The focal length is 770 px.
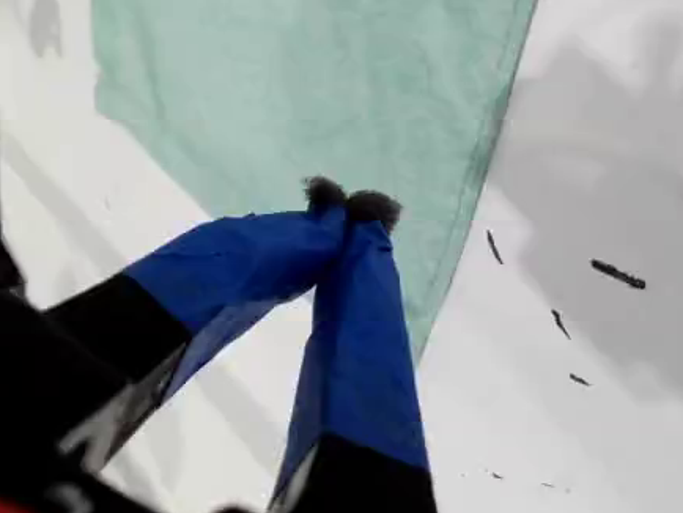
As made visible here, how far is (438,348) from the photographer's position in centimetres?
24.8

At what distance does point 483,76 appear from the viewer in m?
0.22

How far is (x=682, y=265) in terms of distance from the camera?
18.9 centimetres

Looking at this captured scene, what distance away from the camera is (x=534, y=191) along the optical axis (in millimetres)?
211

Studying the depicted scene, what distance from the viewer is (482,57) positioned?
0.705 feet

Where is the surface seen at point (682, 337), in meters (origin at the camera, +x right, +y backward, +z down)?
(0.084, -0.192, 0.020)

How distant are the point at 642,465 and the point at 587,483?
0.02 m

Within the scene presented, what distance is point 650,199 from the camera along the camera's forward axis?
19.0 centimetres

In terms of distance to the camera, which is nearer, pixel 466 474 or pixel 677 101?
pixel 677 101

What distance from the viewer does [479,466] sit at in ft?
0.81

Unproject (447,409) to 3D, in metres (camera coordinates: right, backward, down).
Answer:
(0.035, -0.250, 0.050)

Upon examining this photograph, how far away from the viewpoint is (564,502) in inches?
8.94

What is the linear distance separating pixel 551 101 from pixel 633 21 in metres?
0.03

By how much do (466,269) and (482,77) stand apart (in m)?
0.06

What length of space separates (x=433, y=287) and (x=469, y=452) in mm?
55

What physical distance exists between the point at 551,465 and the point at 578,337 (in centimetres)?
4.2

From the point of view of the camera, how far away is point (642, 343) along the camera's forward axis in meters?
0.20

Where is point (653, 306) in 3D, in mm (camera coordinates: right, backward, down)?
(78, -195, 12)

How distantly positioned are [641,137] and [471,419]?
0.10 meters
